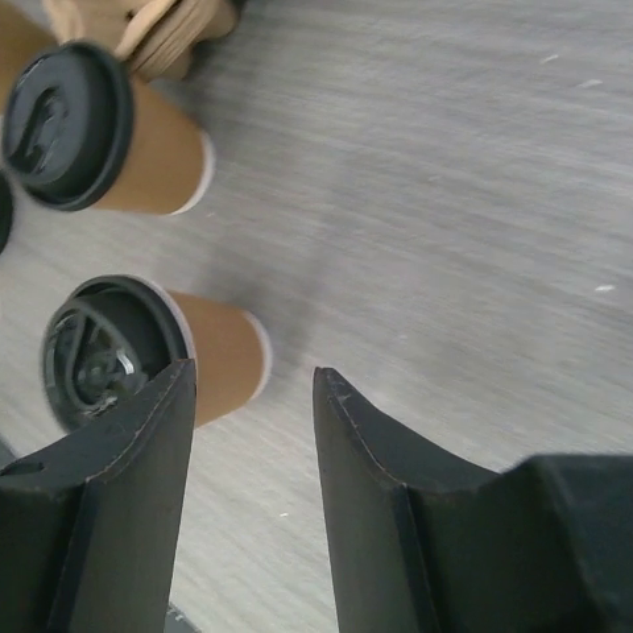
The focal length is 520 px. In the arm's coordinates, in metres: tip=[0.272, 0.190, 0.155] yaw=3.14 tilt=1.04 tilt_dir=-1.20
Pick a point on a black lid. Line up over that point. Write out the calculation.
Black lid: pixel (67, 125)
Going straight down, the gripper lands at: (400, 365)
Gap right in the image: about -0.130 m
Gap up in the image: about 0.117 m
Image right, in the arm's axes = (cos(yaw), sin(yaw)) = (cos(3.14), sin(3.14)) = (-1.000, 0.002)
Image up, in the arm's axes = (-sin(yaw), cos(yaw)) = (-0.002, -1.000)
Move = gap right * image right + gap up * image up = -0.130 * (-1.000, 0.002) + 0.117 * (-0.002, -1.000) = (0.130, -0.117) m
Target = tip + move = (0.272, 0.190) + (0.130, -0.117) = (0.402, 0.073) m
Distance to move = sqrt(0.130^2 + (-0.117)^2) = 0.175 m
Lined up already (within 0.02 m)? 0.175 >= 0.02, so no
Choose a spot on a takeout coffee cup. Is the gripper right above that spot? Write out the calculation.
Takeout coffee cup: pixel (91, 137)
Going straight down, the gripper lands at: (400, 365)
Gap right in the image: about -0.115 m
Gap up in the image: about 0.108 m
Image right, in the arm's axes = (cos(yaw), sin(yaw)) = (cos(3.14), sin(3.14)) = (-1.000, 0.002)
Image up, in the arm's axes = (-sin(yaw), cos(yaw)) = (-0.002, -1.000)
Move = gap right * image right + gap up * image up = -0.115 * (-1.000, 0.002) + 0.108 * (-0.002, -1.000) = (0.115, -0.108) m
Target = tip + move = (0.272, 0.190) + (0.115, -0.108) = (0.387, 0.082) m
Distance to move = sqrt(0.115^2 + (-0.108)^2) = 0.158 m
Lined up (within 0.02 m)? 0.158 >= 0.02, so no
